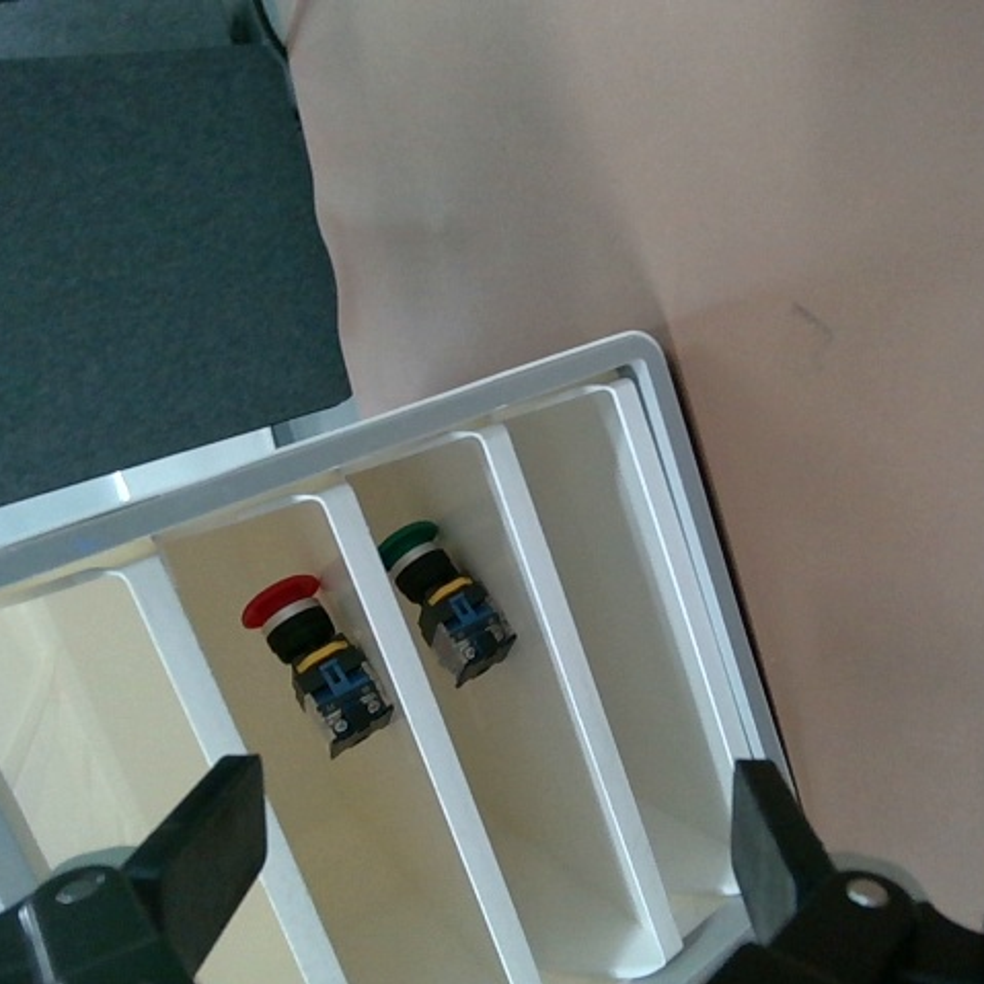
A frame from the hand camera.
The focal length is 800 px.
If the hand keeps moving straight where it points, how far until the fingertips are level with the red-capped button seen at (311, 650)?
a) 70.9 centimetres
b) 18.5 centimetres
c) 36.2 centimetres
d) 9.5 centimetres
b) 18.5 centimetres
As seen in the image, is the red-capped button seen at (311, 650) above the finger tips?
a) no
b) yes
b) yes
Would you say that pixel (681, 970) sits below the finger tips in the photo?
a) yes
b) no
a) yes
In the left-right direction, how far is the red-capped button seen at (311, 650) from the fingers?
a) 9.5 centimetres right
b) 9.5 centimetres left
b) 9.5 centimetres left
